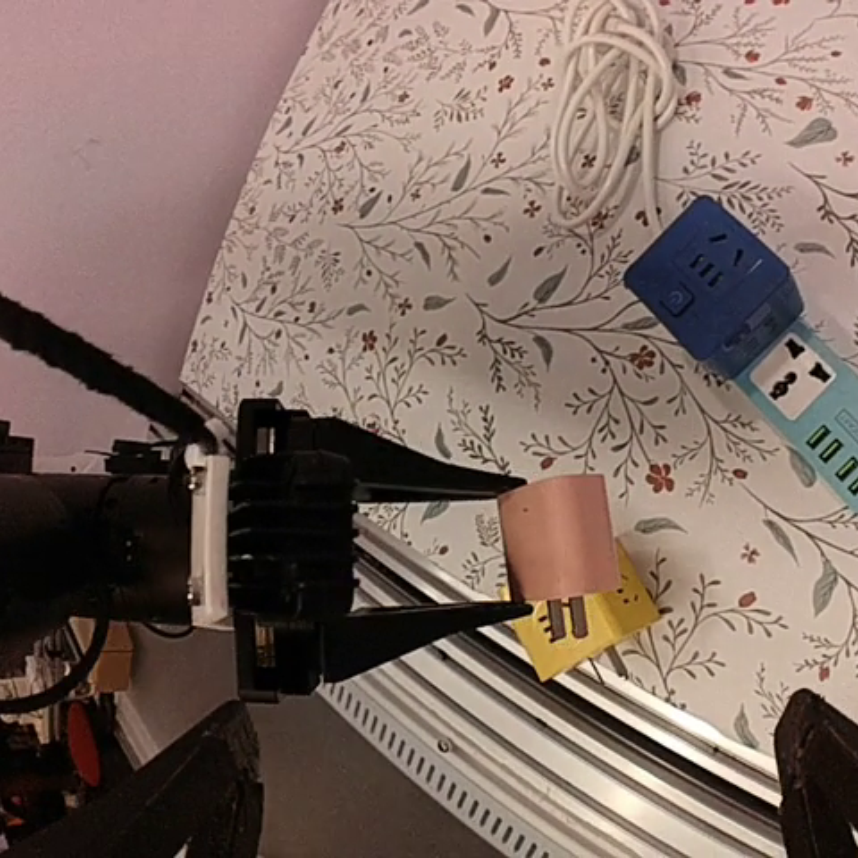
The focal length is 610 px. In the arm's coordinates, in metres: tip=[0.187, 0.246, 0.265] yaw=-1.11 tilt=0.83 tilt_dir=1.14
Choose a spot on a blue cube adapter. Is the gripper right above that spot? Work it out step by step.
Blue cube adapter: at (719, 290)
Spot straight below the gripper: (784, 584)
Gap right in the image ≈ -0.002 m
Gap up in the image ≈ 0.135 m
Image right, in the arm's axes = (cos(yaw), sin(yaw)) = (cos(-1.11), sin(-1.11)) = (0.445, -0.896)
Image up, in the arm's axes = (-sin(yaw), cos(yaw)) = (0.896, 0.445)
Move = gap right × image right + gap up × image up = -0.002 × (0.445, -0.896) + 0.135 × (0.896, 0.445) = (0.120, 0.062) m
New position = tip + move = (0.187, 0.246) + (0.120, 0.062) = (0.307, 0.308) m
Length of the move = √(0.120² + 0.062²) = 0.135 m
Lined up (within 0.02 m)? 0.135 ≥ 0.02, so no
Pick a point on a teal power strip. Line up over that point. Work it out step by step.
Teal power strip: at (807, 392)
Spot straight below the gripper: (784, 584)
Gap right in the image ≈ 0.023 m
Gap up in the image ≈ 0.097 m
Image right, in the arm's axes = (cos(yaw), sin(yaw)) = (cos(-1.11), sin(-1.11)) = (0.445, -0.896)
Image up, in the arm's axes = (-sin(yaw), cos(yaw)) = (0.896, 0.445)
Move = gap right × image right + gap up × image up = 0.023 × (0.445, -0.896) + 0.097 × (0.896, 0.445) = (0.097, 0.023) m
New position = tip + move = (0.187, 0.246) + (0.097, 0.023) = (0.284, 0.269) m
Length of the move = √(0.097² + 0.023²) = 0.100 m
Lined up before moving (within 0.02 m)? 0.100 ≥ 0.02, so no
